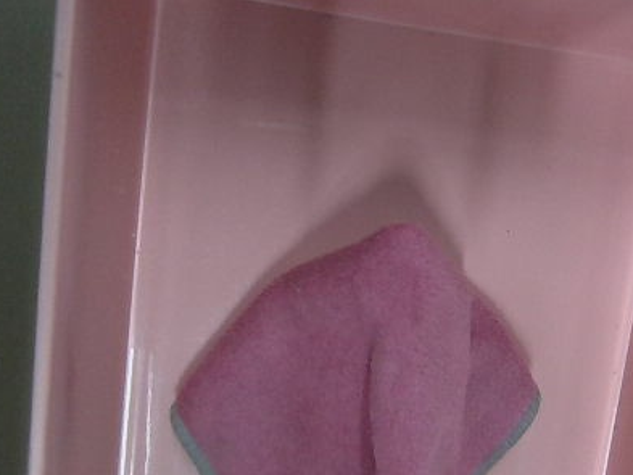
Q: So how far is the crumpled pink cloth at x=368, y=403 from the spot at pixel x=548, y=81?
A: Approximately 15.5 cm
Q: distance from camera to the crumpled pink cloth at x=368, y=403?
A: Approximately 29.3 cm
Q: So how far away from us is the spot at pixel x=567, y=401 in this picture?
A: Approximately 33.3 cm
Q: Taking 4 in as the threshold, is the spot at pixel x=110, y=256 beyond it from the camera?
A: Yes
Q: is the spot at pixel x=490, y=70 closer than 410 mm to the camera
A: Yes
